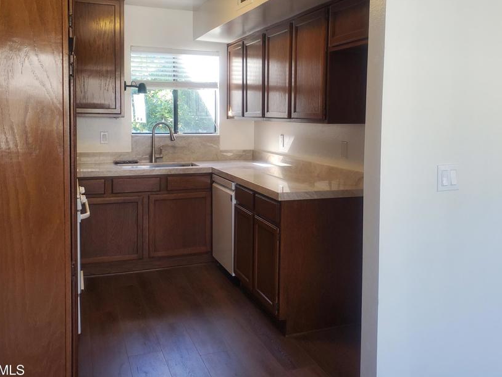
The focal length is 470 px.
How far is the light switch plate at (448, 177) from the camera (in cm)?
208.1
